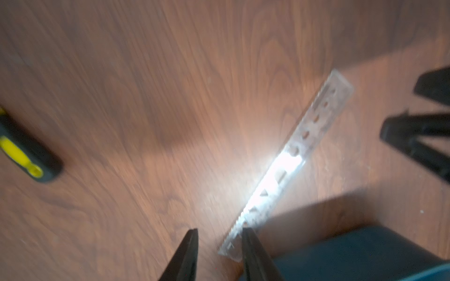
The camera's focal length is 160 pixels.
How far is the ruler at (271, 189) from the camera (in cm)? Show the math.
Real span ≈ 22.3 cm
Edge pixels: (228, 256), (345, 78)
Apparent span = √((345 - 228)² + (256 - 78)²) = 213 px
Depth = focal length · real span / apparent span = 160 · 22.3 / 213 = 16.8 cm
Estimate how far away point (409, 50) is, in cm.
15.5
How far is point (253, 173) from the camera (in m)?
0.167
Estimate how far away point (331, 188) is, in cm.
18.5
